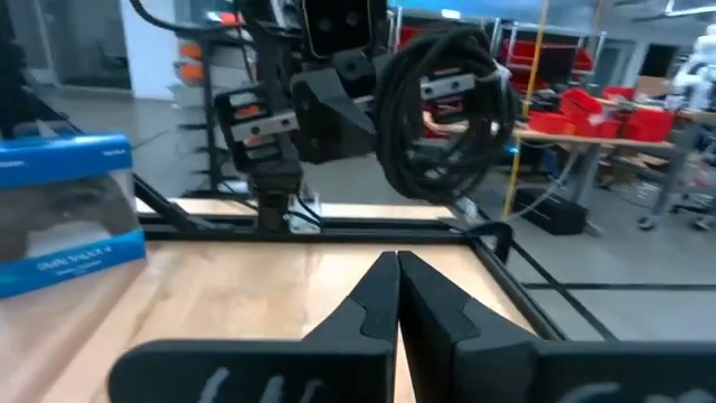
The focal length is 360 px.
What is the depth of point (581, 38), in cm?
453.7
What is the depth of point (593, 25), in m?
4.796
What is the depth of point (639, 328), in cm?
173.9
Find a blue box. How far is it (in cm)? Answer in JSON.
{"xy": [71, 230], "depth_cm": 47.7}
